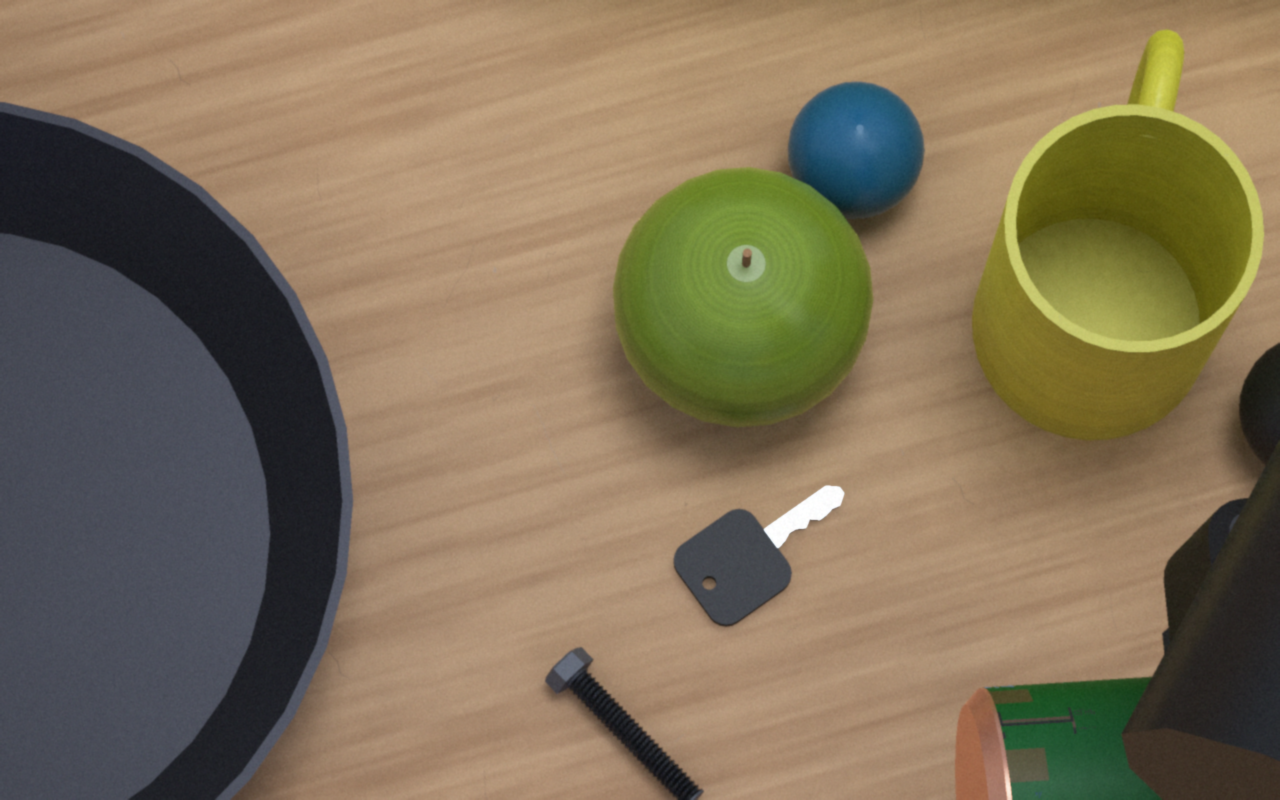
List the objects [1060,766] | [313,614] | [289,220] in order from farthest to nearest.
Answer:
1. [289,220]
2. [313,614]
3. [1060,766]

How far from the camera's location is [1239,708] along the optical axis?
1.990 ft

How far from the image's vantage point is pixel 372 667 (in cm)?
104.0

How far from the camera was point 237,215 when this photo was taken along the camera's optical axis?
3.522 ft

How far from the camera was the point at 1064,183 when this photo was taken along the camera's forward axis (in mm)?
1029

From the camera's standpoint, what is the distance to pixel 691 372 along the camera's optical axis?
3.301 ft

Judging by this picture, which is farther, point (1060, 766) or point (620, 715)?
point (620, 715)

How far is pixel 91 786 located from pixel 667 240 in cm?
22.4

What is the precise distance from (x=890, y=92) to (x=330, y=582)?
216 millimetres

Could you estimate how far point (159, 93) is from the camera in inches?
42.63

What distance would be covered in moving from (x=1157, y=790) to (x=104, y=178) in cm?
47.0

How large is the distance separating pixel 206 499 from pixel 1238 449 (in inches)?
11.77

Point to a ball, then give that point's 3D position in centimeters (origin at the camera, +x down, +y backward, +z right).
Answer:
(857, 148), at (-7.2, -103.8, 6.2)

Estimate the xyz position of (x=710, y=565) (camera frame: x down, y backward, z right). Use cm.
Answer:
(4.7, -104.4, 2.0)

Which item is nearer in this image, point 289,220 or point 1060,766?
point 1060,766

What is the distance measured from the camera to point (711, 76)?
1.08 metres

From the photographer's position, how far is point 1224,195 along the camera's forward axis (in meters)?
0.99

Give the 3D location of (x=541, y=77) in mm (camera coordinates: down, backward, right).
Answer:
(-96, -1084, -29)

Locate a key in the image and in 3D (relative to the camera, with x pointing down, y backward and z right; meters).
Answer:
(745, 558), at (0.045, -1.044, 0.030)
